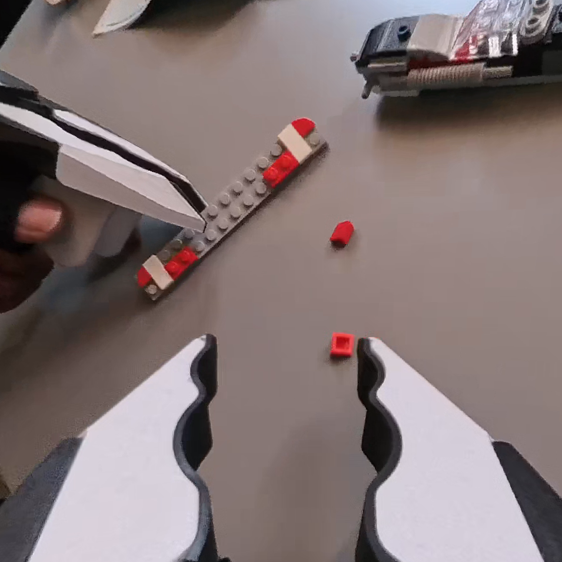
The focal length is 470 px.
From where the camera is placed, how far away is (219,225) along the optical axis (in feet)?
0.792

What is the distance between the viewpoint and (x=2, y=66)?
54.9 cm

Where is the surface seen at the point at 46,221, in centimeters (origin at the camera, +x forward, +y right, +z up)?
(22.7, -10.6, 2.2)

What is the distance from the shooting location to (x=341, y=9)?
283mm

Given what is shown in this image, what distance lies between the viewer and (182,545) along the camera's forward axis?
0.065 meters

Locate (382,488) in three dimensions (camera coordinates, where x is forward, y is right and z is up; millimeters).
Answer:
(76, 18, -37)

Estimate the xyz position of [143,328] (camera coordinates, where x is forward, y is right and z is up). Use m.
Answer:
(0.243, -0.070, -0.028)

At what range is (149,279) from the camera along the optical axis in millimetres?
245

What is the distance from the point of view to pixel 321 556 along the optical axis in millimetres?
140

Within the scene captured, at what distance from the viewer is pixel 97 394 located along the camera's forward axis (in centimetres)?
23.7

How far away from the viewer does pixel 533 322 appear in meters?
0.148

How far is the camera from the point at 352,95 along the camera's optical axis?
9.65 inches
